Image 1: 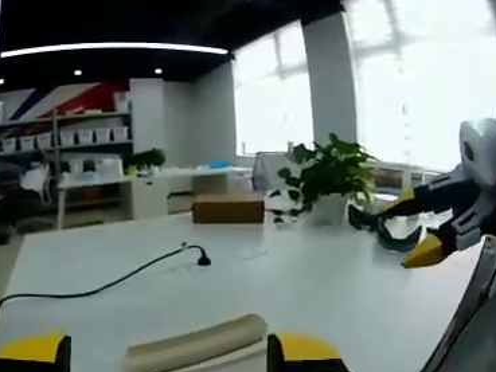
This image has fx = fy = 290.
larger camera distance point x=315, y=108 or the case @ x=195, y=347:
point x=315, y=108
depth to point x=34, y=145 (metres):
4.3
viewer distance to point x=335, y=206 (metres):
1.1
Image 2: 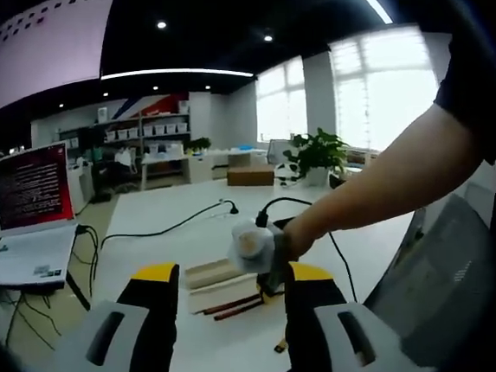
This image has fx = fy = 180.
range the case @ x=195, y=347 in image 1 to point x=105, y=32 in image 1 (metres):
4.6
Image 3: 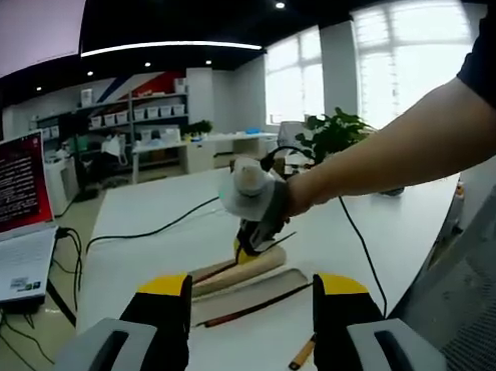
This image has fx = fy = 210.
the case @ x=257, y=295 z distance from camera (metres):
0.4
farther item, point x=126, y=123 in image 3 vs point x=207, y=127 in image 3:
point x=126, y=123 in image 3
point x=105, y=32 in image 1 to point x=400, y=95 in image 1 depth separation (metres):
1.3
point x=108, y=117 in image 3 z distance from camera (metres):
4.5
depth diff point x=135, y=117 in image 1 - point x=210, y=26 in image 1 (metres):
1.5
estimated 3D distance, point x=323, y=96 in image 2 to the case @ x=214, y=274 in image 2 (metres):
3.0
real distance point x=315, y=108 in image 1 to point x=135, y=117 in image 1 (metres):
3.8
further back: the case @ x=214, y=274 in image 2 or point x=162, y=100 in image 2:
point x=162, y=100 in image 2
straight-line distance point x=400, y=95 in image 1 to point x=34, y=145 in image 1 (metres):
5.9
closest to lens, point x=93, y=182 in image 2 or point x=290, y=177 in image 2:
point x=290, y=177 in image 2
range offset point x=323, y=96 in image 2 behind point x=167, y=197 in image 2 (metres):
1.6
